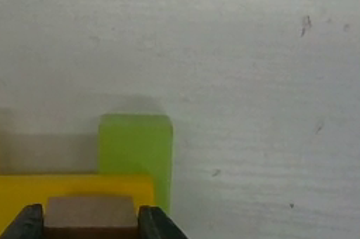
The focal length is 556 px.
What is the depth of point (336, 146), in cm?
20.4
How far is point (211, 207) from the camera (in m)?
0.209
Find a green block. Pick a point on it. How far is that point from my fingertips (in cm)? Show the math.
Where the fingertips would meet: at (94, 210), depth ≈ 14.9 cm
Green block: at (134, 151), depth ≈ 18.1 cm
Ahead = object depth − fingertip depth = 18.1 − 14.9 = 3.2 cm
Right of the fingertips ≈ 1.3 cm
Down from the fingertips ≈ -1.6 cm
Total distance = √(ahead² + right² + down²) = √(3.2² + 1.3² + (-1.6)²) = 3.8 cm
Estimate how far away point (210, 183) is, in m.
0.207
